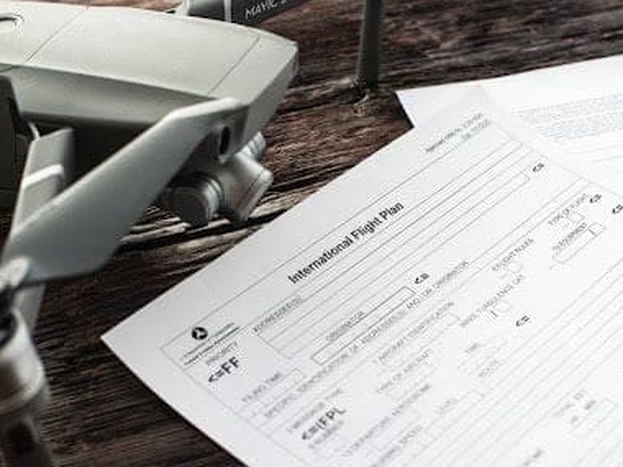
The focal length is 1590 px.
1. Test: the propeller blade @ (112,195) width greater than 1.4 inches?
No
2. Checking: how far is the propeller blade @ (112,195) from my camera right now?
Approximately 20 inches
